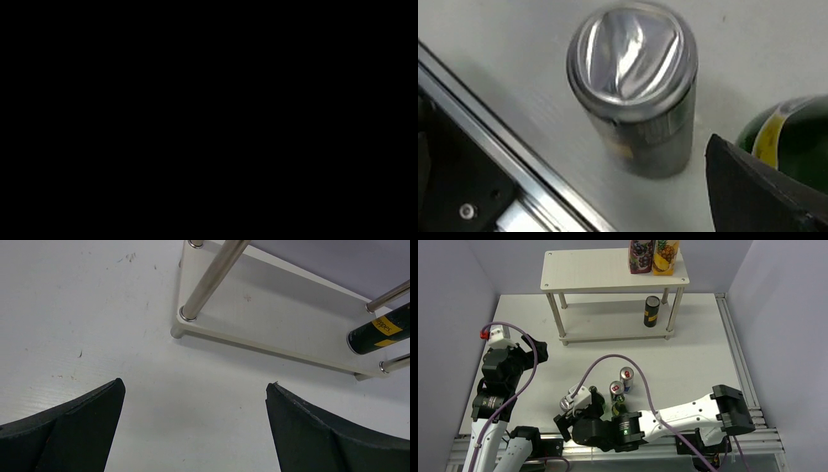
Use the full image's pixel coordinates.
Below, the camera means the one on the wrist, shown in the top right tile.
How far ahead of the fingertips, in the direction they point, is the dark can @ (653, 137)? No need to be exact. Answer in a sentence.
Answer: Moving straight along its axis, the tool tip reaches the level of the dark can @ (653, 137) after 5 cm.
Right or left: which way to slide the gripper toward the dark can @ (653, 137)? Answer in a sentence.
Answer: In this image, the dark can @ (653, 137) sits on the gripper's right.
